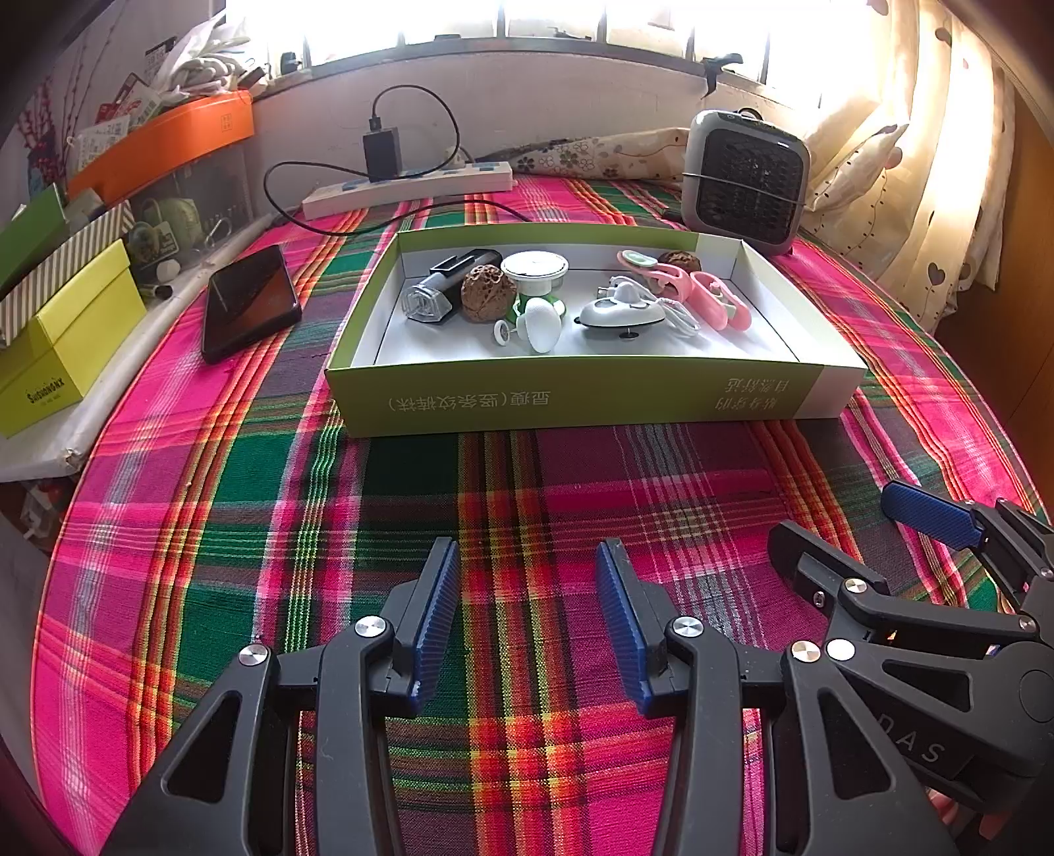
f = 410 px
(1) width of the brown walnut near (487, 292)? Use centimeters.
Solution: 2.8 centimeters
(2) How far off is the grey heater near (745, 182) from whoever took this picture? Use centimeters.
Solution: 26.5 centimeters
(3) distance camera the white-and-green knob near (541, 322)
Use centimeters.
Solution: 17.7 centimeters
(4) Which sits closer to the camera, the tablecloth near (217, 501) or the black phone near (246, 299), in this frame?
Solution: the tablecloth
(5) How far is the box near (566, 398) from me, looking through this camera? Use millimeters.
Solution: 148 millimeters
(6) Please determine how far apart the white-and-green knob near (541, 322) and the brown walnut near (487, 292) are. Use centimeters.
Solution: 3.6 centimeters
